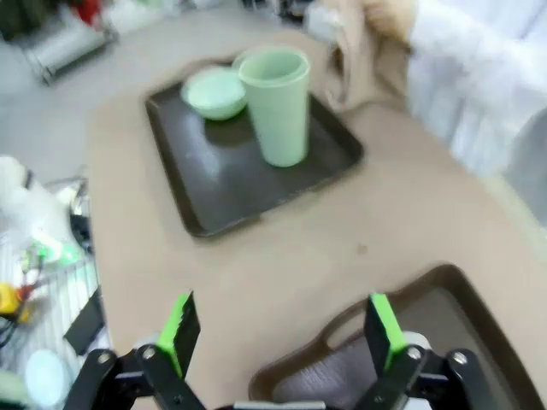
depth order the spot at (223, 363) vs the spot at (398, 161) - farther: The spot at (398, 161)
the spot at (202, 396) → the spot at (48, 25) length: 4.025m
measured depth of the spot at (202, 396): 0.307m
